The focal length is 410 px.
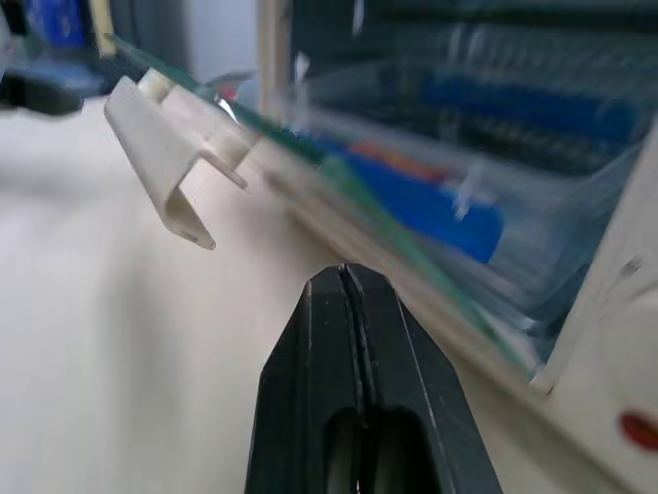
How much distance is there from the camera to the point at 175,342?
0.697 feet

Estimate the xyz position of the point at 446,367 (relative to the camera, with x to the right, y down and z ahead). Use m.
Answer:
(0.019, 0.019, 0.064)

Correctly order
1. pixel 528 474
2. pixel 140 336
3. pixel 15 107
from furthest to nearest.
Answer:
pixel 15 107 → pixel 140 336 → pixel 528 474

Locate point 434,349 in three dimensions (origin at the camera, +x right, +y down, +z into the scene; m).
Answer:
(0.018, 0.017, 0.066)

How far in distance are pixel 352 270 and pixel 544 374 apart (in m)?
0.112

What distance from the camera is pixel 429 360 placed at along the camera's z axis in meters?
0.064

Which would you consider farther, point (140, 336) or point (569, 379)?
point (140, 336)

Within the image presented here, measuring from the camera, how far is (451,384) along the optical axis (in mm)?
62

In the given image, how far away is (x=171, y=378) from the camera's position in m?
0.193

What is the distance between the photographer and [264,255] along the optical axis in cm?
28.2

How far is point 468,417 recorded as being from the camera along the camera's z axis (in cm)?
5.9

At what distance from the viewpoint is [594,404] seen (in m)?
0.136

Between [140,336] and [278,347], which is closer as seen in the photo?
[278,347]

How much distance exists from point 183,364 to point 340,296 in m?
0.152

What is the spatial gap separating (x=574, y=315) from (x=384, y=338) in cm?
10.7

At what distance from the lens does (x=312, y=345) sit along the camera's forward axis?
0.064m

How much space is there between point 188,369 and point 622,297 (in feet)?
0.589

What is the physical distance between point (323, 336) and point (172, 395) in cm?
14.7

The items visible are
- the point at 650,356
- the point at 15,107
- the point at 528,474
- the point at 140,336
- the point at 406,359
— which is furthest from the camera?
the point at 15,107

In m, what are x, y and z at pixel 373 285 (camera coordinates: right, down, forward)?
(0.010, 0.008, 0.078)

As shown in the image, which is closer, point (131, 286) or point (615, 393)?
point (615, 393)

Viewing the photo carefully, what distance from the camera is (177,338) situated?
21.5 centimetres

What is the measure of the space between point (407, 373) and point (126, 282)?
237 millimetres
